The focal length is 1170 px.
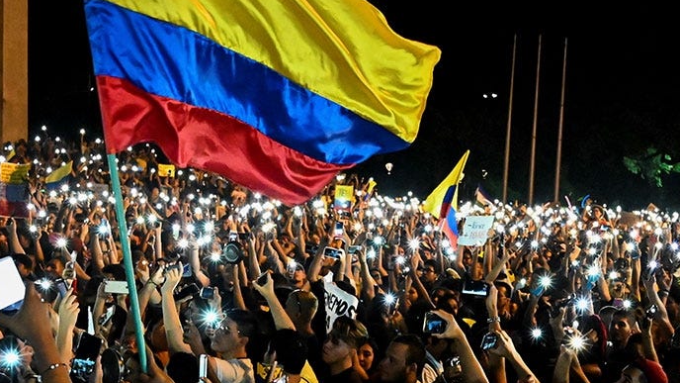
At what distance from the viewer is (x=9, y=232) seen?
40.7ft

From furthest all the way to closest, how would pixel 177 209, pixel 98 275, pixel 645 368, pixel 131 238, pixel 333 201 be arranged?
1. pixel 333 201
2. pixel 177 209
3. pixel 131 238
4. pixel 98 275
5. pixel 645 368

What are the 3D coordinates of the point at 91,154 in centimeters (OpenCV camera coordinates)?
(-692, -102, 3245)

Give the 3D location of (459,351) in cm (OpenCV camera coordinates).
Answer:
(57, 76, 560)

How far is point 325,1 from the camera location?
6379 mm

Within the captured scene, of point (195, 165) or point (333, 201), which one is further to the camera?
point (333, 201)

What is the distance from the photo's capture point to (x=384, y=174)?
48956mm

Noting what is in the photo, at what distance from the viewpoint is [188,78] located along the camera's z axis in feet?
20.5

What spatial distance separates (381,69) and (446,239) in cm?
1043

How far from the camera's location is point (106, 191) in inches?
818

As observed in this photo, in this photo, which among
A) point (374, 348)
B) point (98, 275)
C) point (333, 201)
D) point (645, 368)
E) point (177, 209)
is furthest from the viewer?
point (333, 201)

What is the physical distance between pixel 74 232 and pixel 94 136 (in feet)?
97.1

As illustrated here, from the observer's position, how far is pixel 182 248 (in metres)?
12.1

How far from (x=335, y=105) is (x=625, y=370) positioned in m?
2.18

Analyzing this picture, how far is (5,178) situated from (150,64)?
9.88 metres

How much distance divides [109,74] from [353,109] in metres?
1.58

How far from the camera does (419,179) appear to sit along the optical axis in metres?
47.5

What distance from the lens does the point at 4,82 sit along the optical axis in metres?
36.6

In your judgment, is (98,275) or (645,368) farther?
(98,275)

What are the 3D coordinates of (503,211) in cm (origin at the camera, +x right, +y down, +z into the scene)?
(348, 42, 2491)

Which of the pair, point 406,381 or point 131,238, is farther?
point 131,238

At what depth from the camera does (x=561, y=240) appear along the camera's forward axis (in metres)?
18.6

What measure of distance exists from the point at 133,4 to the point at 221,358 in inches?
80.0
